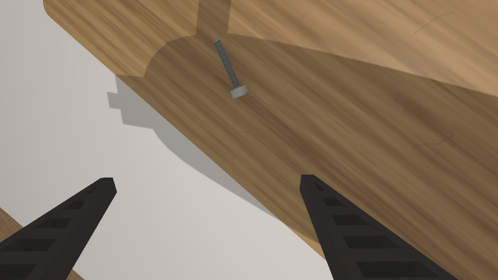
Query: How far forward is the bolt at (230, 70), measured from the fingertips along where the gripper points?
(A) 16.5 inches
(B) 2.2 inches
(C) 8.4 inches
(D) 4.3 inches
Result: (B) 2.2 inches
